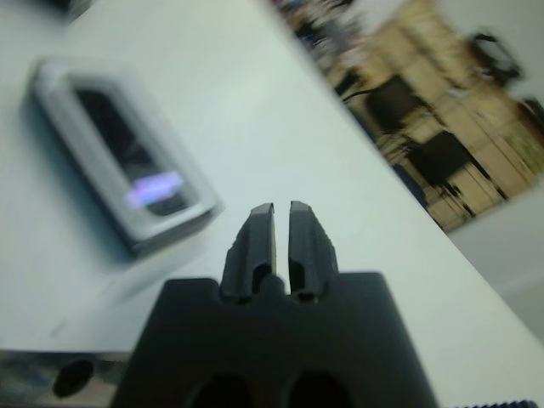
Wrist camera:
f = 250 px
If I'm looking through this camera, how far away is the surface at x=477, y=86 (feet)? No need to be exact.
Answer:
8
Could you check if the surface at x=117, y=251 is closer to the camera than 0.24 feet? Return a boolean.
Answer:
False
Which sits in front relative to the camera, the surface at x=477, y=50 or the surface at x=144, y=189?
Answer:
surface at x=144, y=189
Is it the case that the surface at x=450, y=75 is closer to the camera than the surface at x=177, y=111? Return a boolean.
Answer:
False
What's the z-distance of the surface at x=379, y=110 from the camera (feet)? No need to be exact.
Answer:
8
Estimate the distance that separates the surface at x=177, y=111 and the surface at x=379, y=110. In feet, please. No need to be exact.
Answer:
9
